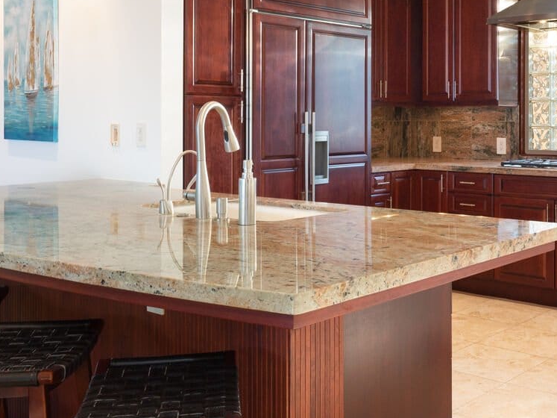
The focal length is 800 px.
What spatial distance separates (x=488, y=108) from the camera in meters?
5.87

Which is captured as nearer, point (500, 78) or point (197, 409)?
point (197, 409)

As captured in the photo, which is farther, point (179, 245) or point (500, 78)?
point (500, 78)

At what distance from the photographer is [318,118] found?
487cm

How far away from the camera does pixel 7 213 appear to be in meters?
2.76

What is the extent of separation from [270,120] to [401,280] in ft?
9.86

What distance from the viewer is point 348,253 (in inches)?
73.2

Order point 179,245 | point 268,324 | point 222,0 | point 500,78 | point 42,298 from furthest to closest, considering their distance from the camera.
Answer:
1. point 500,78
2. point 222,0
3. point 42,298
4. point 179,245
5. point 268,324

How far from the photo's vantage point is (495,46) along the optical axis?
5436 millimetres

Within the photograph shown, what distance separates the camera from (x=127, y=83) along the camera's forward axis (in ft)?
14.1

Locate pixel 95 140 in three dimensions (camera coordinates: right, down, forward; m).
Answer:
(-0.96, -0.37, 4.52)

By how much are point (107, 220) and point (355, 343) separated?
0.92 metres

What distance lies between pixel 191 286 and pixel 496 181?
3.87 metres

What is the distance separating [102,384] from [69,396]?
775 mm

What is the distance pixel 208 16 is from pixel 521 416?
8.39 feet

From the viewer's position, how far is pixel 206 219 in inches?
99.6

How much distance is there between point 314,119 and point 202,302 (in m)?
3.32

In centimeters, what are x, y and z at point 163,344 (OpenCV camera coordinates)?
(-30, 36, 222)

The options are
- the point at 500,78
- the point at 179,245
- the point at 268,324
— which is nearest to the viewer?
the point at 268,324

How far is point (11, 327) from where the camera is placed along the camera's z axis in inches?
88.9

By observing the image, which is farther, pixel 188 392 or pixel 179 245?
pixel 179 245

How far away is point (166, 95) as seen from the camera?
162 inches

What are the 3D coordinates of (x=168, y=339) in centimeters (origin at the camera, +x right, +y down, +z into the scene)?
(-28, 35, 221)
